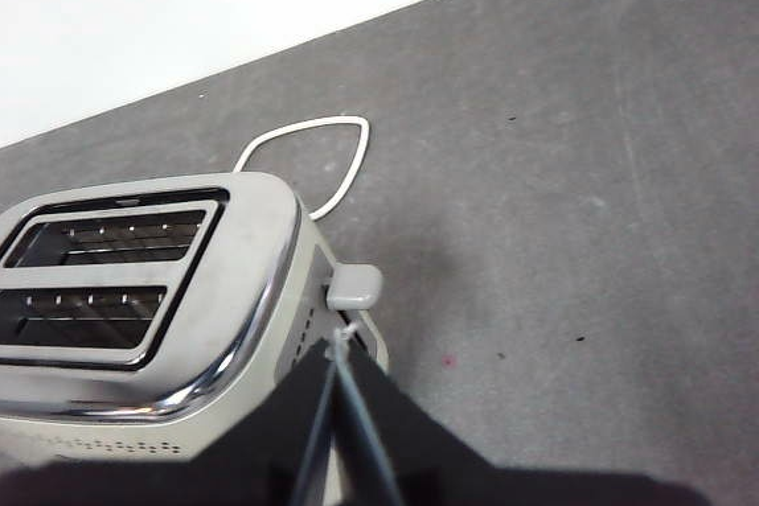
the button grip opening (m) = 0.029
